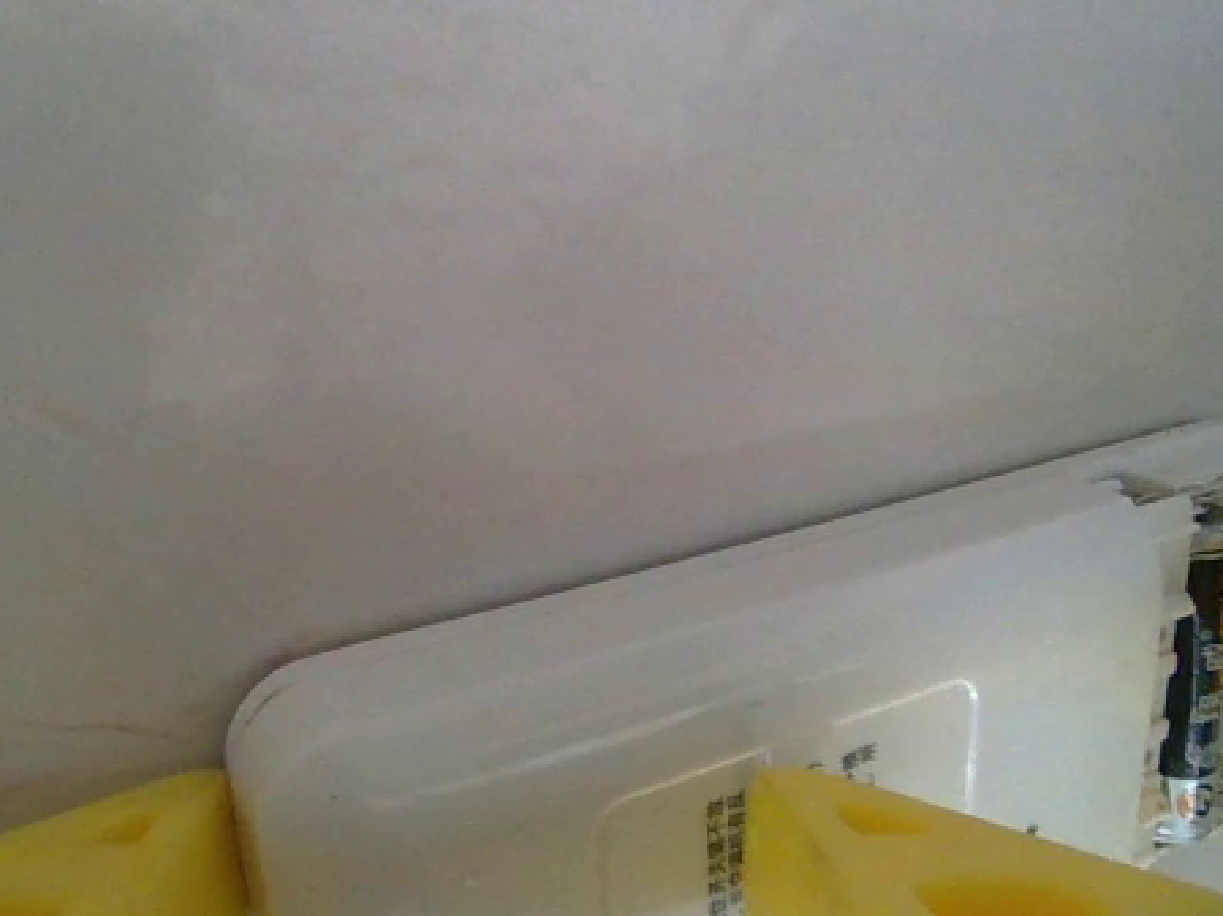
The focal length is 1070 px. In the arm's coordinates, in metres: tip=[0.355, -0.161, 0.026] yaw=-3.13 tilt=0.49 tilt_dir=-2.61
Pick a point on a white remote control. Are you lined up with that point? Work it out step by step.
White remote control: at (697, 672)
Spot straight below the gripper: (497, 823)
Offset right in the image: about 0.015 m
Offset up in the image: about 0.014 m
Image right, in the arm's axes = (cos(yaw), sin(yaw)) = (cos(-3.13), sin(-3.13)) = (-1.000, -0.012)
Image up, in the arm's axes = (-sin(yaw), cos(yaw)) = (0.012, -1.000)
Move = offset right * image right + offset up * image up = 0.015 * (-1.000, -0.012) + 0.014 * (0.012, -1.000) = (-0.015, -0.014) m
Goal = tip + move = (0.355, -0.161) + (-0.015, -0.014) = (0.340, -0.175) m
Distance to move = sqrt((-0.015)^2 + (-0.014)^2) = 0.021 m
Lined up (within 0.02 m)? 0.021 >= 0.02, so no
